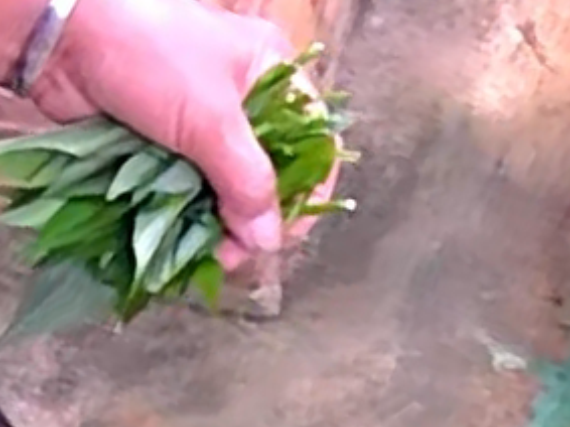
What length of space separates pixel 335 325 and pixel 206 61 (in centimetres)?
88.2

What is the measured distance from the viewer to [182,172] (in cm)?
45.6

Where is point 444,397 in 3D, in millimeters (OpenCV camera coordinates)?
(168, 194, 1290)

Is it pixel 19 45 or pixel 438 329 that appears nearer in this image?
pixel 19 45

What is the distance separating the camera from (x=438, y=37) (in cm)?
143.7

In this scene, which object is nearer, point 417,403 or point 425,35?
point 417,403

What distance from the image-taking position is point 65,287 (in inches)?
51.69

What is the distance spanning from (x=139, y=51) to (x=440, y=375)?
0.919 meters

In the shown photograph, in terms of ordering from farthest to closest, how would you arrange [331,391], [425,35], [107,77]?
[425,35] > [331,391] > [107,77]

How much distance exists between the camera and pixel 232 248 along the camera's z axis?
47.5 centimetres

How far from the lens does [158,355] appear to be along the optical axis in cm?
130.6

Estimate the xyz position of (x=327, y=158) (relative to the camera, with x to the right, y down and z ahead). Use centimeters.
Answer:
(1.6, -2.1, 46.3)

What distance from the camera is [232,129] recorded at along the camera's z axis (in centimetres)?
44.2

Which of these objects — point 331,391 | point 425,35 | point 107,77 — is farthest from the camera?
point 425,35

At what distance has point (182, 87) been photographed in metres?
0.432

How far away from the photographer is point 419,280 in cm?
134.7

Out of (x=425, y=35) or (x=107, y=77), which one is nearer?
(x=107, y=77)

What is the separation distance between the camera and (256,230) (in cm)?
46.3

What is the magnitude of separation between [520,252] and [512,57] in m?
0.245

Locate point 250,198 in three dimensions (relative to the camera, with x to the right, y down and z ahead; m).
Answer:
(-0.012, -0.006, 0.453)

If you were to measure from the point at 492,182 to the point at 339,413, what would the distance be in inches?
12.14

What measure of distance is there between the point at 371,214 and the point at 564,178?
0.221m

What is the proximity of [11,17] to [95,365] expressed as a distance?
3.008 feet
